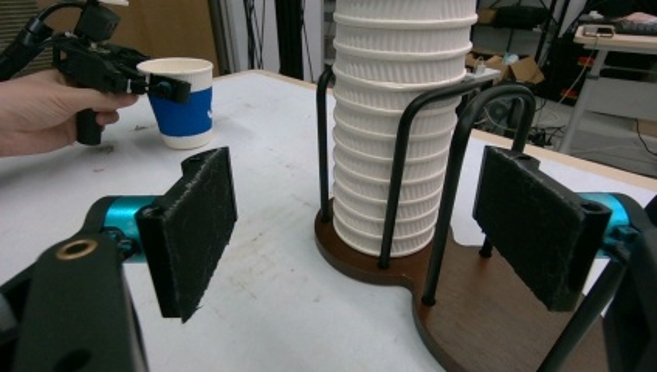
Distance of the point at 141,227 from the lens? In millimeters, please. 72 millimeters, roughly.
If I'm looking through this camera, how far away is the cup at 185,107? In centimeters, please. It's roughly 37.4 centimeters from the lens.
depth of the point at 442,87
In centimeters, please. The point at 442,87 sits about 17.6 centimeters away.
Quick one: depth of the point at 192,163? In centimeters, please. I'd estimate 9.6 centimeters.
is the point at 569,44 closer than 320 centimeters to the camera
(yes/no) yes
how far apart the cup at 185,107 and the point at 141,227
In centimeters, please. 33.9 centimeters or so.
